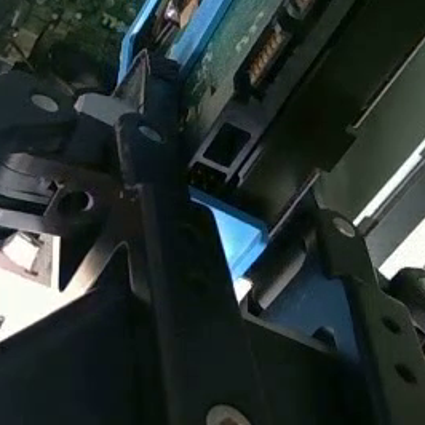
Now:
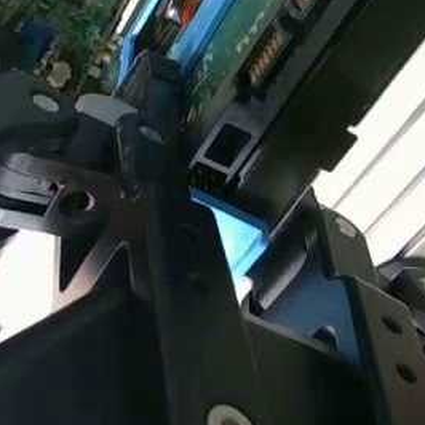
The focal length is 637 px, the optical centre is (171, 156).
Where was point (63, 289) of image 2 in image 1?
on the gripper
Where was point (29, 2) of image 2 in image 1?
hidden
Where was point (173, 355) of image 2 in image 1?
on the gripper
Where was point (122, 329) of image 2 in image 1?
on the gripper
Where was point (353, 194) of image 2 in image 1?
out of view
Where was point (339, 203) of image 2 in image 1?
out of view
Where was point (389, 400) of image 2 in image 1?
on the gripper
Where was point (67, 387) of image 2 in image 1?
on the gripper
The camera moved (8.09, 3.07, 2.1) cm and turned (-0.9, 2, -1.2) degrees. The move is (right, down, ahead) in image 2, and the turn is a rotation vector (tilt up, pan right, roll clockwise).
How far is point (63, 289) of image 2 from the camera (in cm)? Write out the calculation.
Same point in image 1: it moves with the camera, so can't triangulate
Depth by eye ≈ 10.5 cm
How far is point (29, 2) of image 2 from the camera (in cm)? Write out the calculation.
Same point in image 1: hidden, so can't triangulate
Depth by eye ≈ 44.6 cm
